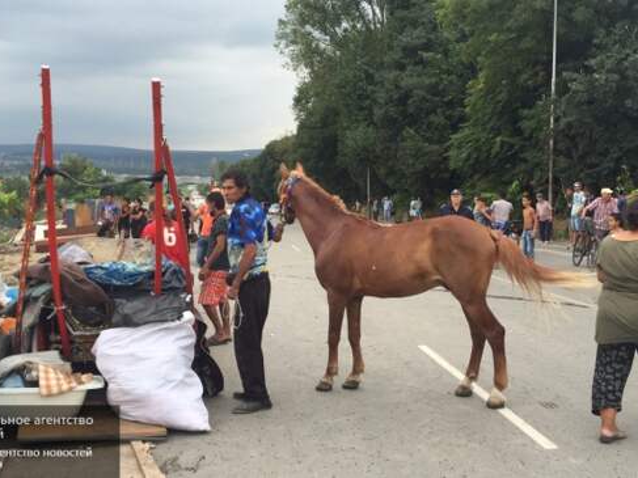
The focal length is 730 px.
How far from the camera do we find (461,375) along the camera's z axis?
7040 millimetres

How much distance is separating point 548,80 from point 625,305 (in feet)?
84.4

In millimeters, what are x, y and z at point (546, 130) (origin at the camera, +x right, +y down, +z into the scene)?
(8227, -3925, 26597)

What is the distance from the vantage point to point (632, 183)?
24.5 m

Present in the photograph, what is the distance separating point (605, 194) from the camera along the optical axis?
1629cm

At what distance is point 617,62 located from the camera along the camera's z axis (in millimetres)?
23628

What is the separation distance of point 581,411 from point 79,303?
13.2 feet

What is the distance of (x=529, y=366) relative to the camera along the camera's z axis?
735 centimetres

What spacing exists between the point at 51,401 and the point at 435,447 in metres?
2.66

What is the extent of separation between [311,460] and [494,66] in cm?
2659

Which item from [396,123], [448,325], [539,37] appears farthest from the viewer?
[396,123]

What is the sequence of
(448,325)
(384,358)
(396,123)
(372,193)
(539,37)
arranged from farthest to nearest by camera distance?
(372,193) → (396,123) → (539,37) → (448,325) → (384,358)

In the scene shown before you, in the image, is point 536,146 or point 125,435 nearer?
point 125,435

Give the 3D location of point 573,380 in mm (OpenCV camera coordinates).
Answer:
(2338, 1302, 6782)

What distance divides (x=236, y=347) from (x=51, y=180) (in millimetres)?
1916

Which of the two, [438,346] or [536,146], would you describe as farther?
[536,146]

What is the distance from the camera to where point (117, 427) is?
518cm

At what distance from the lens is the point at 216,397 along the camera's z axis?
6.30 m

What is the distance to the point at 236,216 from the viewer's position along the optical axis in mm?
5915

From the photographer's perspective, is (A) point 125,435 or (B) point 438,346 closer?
(A) point 125,435

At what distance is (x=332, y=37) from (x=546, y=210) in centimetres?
3231

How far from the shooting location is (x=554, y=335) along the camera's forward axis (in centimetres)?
883

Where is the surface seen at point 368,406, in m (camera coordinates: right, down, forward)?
(0.41, 1.39, 6.07)
